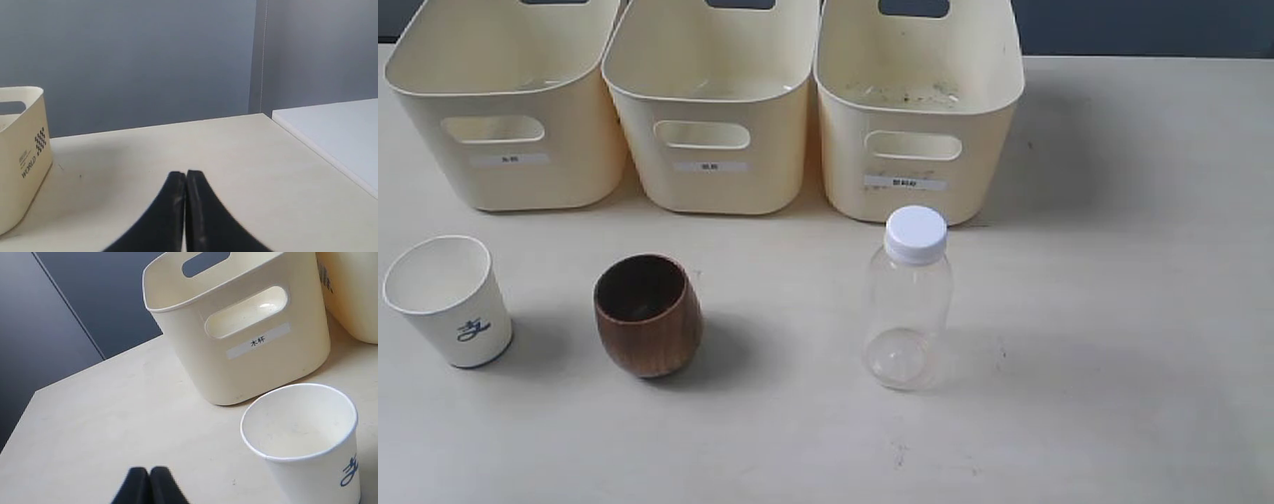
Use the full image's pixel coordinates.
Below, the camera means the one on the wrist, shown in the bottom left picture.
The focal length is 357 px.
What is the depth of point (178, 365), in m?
0.605
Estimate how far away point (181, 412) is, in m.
0.497
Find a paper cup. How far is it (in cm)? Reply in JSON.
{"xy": [306, 447], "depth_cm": 30.1}
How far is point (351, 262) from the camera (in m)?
0.362
